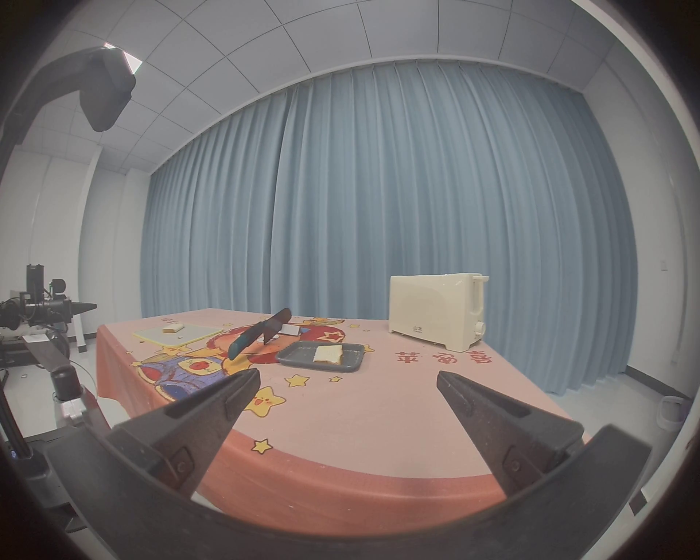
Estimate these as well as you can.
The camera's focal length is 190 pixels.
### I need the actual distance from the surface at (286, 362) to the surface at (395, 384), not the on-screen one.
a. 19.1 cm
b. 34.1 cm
a

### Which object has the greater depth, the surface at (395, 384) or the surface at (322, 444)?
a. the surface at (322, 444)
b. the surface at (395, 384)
b

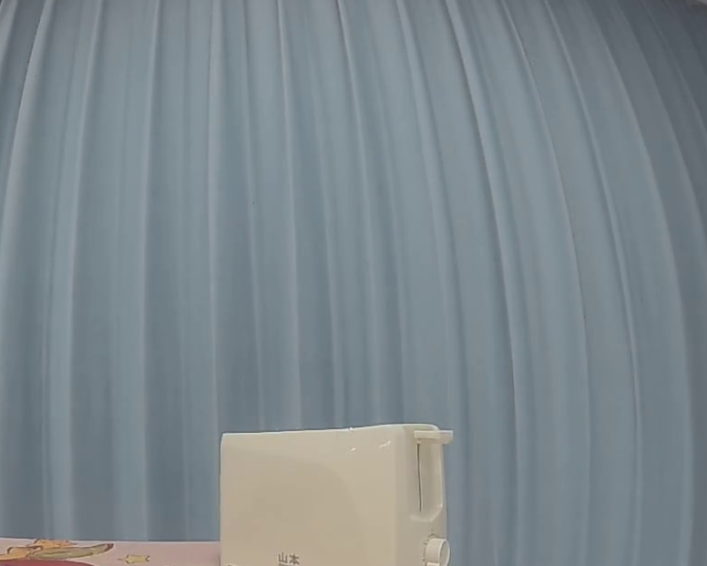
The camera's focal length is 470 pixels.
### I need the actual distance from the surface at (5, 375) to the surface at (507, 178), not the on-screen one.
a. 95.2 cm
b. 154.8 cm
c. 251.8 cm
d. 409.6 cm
b

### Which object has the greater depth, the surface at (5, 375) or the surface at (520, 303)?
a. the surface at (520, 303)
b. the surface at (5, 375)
a

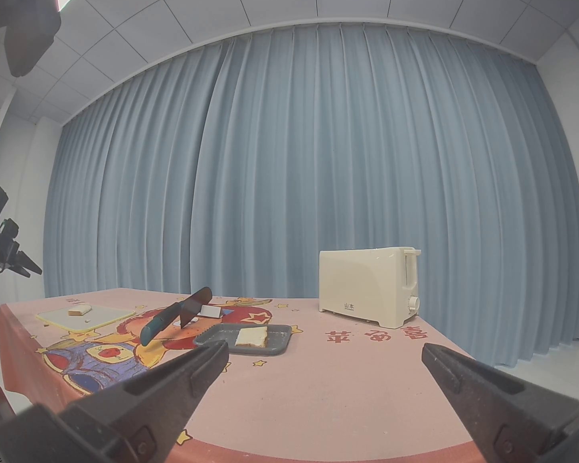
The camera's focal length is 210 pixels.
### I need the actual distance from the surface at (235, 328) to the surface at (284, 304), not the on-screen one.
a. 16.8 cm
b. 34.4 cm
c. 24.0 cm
c

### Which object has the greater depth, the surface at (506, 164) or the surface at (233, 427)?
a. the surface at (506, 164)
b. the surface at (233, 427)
a

